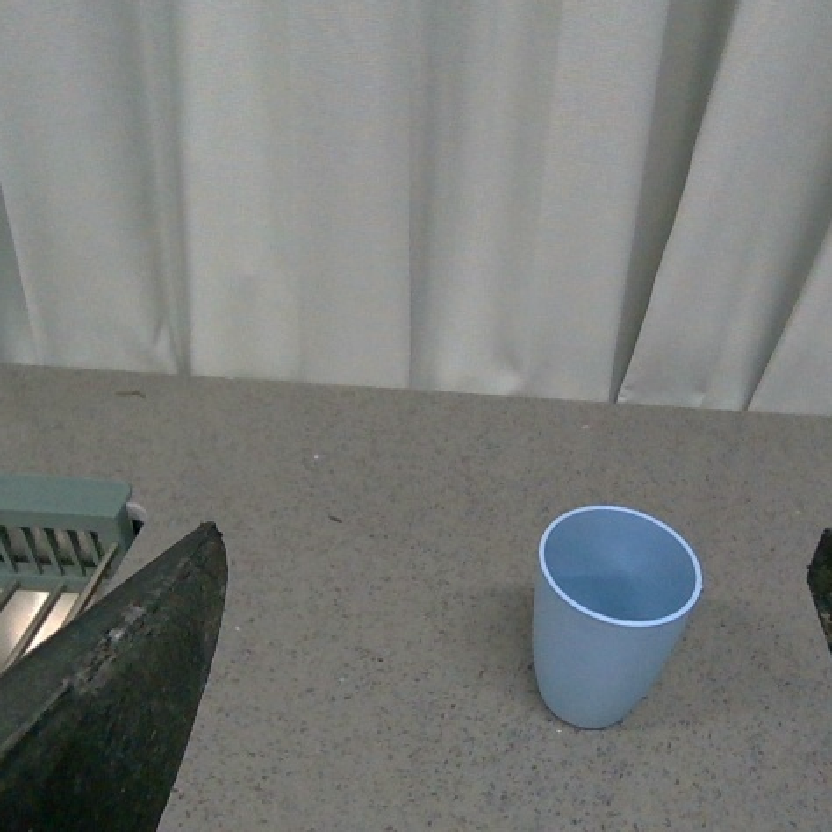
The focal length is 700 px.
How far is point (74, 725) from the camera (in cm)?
6.6
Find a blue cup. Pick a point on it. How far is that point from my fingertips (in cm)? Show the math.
Where the fingertips would meet: at (510, 569), depth ≈ 10.2 cm
Blue cup: at (618, 585), depth ≈ 39.0 cm
Forward = object depth − fingertip depth = 39.0 − 10.2 = 28.8 cm
Right of the fingertips ≈ 8.6 cm
Down from the fingertips ≈ 7.0 cm
Straight-line distance = √(forward² + right² + down²) = √(28.8² + 8.6² + 7.0²) = 30.9 cm
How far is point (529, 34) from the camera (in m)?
0.492
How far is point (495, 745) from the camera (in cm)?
36.9
